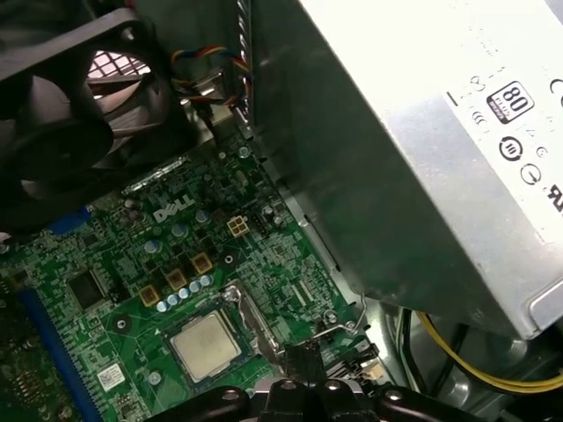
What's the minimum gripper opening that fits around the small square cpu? 3.3 cm.
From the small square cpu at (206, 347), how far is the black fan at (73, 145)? 13.5 cm.
